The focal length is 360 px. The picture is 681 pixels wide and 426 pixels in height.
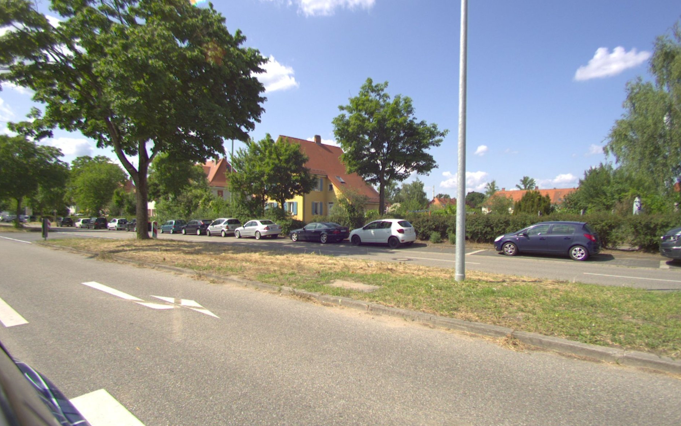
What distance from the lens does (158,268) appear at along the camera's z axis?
9631 mm

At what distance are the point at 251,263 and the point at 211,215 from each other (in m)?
28.2

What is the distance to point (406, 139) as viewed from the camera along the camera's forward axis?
22.1 metres

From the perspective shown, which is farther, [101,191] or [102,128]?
[101,191]

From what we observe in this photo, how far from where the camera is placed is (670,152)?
71.9 feet

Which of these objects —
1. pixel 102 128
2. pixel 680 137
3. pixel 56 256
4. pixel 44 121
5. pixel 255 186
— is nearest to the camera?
pixel 56 256

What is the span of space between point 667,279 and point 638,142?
18.8 meters

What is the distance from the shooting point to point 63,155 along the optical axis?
40754 millimetres

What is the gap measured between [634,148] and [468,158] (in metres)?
23.2

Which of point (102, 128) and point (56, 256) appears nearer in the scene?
point (56, 256)

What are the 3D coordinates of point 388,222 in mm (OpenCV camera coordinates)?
(2613, 483, 19908)

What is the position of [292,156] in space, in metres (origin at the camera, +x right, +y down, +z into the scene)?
(-4.00, -4.58, 30.16)

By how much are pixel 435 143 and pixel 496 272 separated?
15.3 meters

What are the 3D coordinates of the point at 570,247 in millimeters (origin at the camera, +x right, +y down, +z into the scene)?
(9033, 1333, 14356)

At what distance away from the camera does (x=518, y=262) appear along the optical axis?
1305 cm

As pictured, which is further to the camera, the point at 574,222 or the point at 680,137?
the point at 680,137

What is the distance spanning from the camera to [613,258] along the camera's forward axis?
46.3 ft

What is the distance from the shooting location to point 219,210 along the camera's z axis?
35.9 m

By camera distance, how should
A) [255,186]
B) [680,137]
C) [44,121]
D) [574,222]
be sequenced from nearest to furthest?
[574,222], [44,121], [680,137], [255,186]

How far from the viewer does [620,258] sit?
1390 centimetres

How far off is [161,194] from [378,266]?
4346 centimetres

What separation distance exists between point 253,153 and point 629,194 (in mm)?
27777

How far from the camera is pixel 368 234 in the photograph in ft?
67.5
